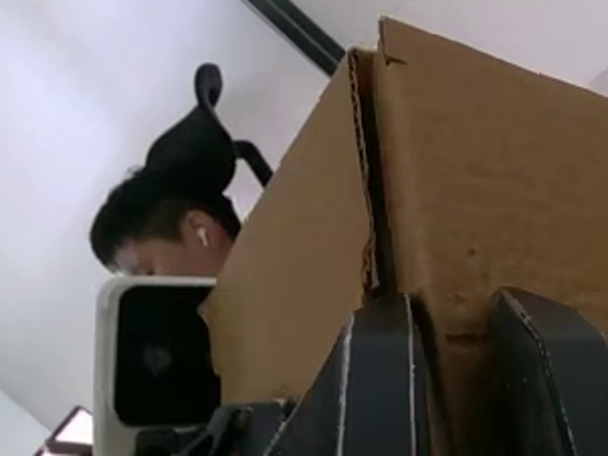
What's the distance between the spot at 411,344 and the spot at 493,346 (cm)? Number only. 2.1
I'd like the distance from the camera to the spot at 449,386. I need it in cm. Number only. 9.0
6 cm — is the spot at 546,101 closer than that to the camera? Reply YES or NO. NO
